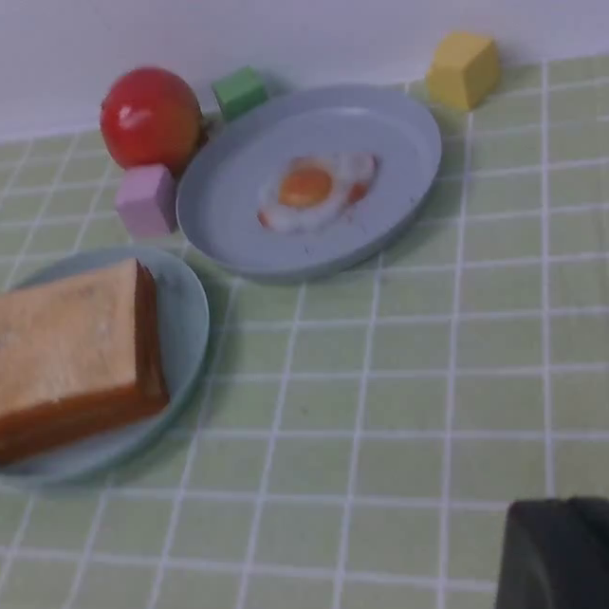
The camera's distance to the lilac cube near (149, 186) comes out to 61.5cm.
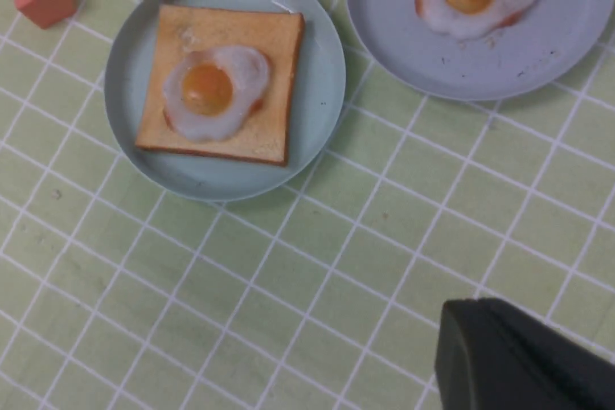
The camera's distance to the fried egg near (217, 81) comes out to 38.6cm.
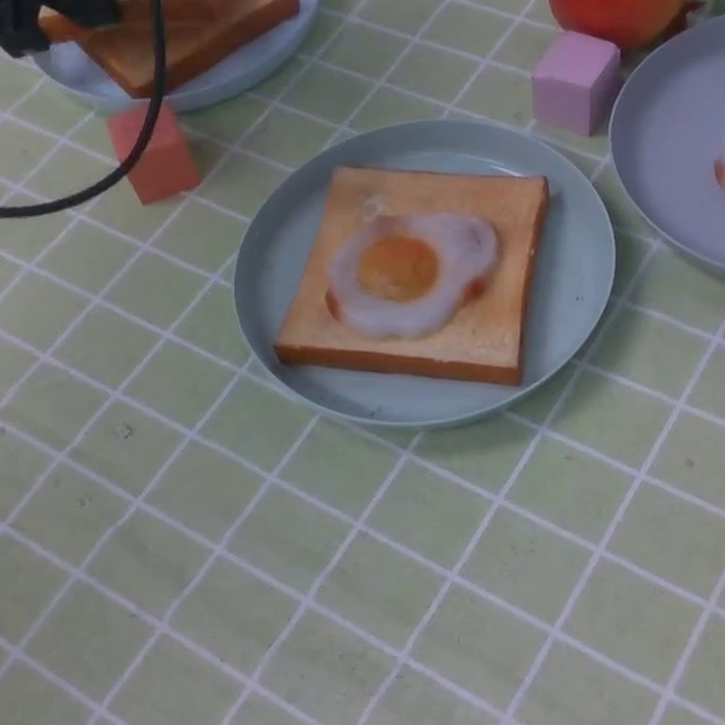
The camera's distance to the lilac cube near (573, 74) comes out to 56.8cm.
